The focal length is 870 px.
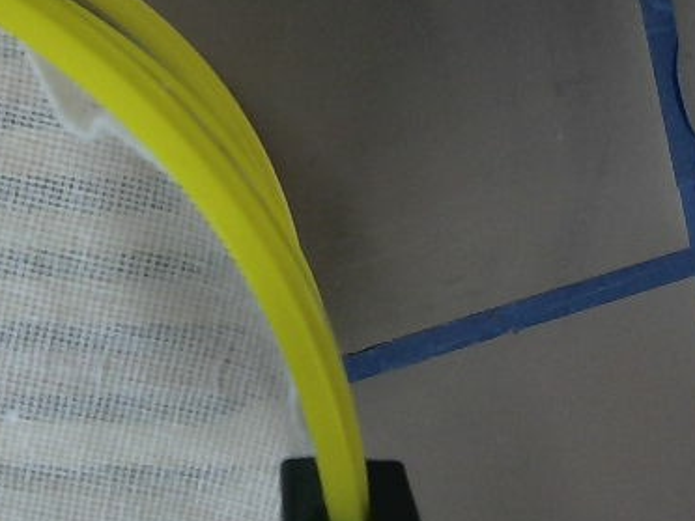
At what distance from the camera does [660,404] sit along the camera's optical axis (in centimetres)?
30.8

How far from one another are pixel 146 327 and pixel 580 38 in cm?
17.1

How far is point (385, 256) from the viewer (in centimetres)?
27.7

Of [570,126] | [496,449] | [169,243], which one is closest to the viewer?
[169,243]

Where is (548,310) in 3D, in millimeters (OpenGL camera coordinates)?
(65, -16, -291)

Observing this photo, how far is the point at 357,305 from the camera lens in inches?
10.99

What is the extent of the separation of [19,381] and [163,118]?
0.075 m

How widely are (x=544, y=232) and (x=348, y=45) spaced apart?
0.287 feet

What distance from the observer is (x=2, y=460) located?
17.4 cm

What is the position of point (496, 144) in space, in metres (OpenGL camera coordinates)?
(0.046, 0.036, -0.274)

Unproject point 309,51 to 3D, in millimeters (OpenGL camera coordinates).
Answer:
(-11, 63, -257)

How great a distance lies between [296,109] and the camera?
10.24 inches

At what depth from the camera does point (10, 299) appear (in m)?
0.168

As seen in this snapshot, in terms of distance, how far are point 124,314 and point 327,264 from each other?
0.110m

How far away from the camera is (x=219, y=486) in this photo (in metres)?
0.178

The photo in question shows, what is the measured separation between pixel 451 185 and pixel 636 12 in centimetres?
7.8

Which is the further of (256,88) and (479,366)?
(479,366)

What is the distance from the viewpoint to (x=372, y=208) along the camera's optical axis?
0.272m

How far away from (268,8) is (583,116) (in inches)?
4.12

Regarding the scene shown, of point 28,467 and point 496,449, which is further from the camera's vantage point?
point 496,449

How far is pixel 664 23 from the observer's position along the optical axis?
0.901 ft

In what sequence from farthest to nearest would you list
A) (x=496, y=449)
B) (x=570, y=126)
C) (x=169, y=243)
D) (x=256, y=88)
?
(x=496, y=449) → (x=570, y=126) → (x=256, y=88) → (x=169, y=243)

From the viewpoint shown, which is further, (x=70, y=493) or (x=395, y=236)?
(x=395, y=236)
